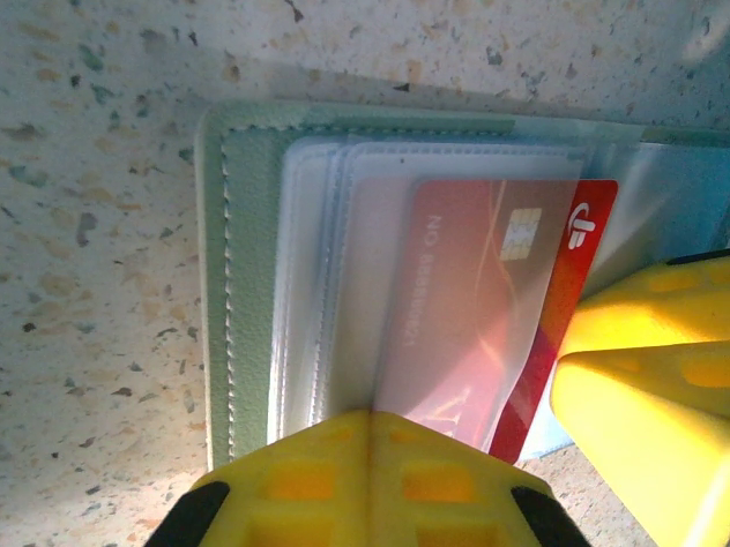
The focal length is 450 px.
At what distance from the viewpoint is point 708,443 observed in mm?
72

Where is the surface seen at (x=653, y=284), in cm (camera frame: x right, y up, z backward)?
(7.5, -0.3, -11.6)

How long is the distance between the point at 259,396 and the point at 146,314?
0.026 metres

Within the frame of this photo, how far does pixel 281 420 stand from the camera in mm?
89

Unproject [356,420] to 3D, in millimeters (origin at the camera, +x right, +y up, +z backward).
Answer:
(-2, -28, -84)

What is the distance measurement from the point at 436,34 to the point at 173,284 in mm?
60

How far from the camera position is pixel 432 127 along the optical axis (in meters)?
0.079

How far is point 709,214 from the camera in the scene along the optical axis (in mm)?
132

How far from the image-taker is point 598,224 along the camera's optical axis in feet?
0.319

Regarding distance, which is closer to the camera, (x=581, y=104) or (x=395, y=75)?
(x=395, y=75)

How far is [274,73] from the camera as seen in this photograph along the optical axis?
66 mm

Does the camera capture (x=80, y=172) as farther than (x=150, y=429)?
No

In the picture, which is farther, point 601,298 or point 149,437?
point 601,298

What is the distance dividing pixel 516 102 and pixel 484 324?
0.046 metres

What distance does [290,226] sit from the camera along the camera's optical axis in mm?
72

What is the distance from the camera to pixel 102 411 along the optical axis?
75 mm

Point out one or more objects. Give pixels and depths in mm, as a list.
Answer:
- red credit card [490, 308]: 95 mm

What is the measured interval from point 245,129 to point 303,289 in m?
0.027
